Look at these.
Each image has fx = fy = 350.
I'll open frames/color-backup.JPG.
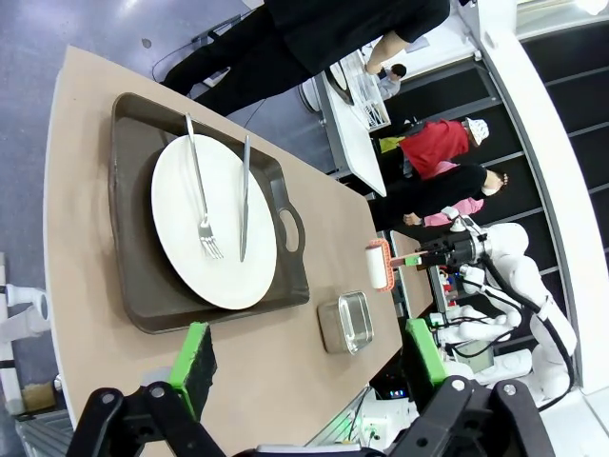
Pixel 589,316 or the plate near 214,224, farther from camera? pixel 589,316
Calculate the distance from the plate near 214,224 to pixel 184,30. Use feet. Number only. 6.5
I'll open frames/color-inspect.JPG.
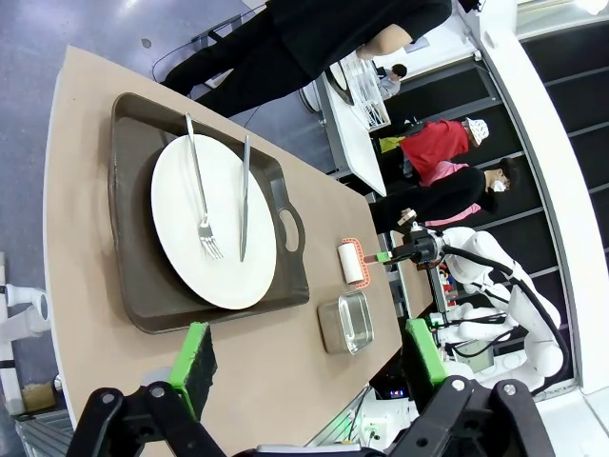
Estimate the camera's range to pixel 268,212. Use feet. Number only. 1.9
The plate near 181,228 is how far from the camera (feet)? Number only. 1.4
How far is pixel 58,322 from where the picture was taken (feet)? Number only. 0.8
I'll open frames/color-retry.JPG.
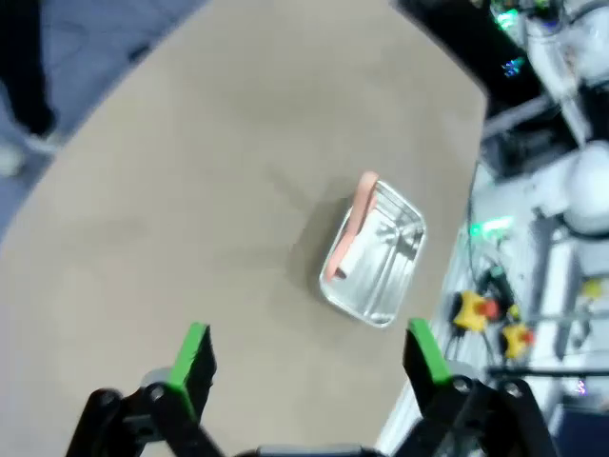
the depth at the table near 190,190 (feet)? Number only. 1.4
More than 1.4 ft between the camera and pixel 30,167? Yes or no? yes
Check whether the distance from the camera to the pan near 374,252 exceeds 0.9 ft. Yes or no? yes
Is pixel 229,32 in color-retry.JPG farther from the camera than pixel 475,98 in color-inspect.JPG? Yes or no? no
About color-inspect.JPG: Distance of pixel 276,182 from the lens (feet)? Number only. 2.2
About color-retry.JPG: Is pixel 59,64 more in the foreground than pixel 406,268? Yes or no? no
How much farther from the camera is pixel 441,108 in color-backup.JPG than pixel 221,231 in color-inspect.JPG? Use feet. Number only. 12.0
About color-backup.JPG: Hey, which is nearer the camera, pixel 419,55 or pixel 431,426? pixel 431,426
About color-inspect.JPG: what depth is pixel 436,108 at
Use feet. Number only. 13.8
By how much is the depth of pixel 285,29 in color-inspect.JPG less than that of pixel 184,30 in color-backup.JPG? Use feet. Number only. 2.8
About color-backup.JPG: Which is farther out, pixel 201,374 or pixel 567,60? pixel 567,60
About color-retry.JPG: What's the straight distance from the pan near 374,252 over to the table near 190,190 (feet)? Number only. 0.9
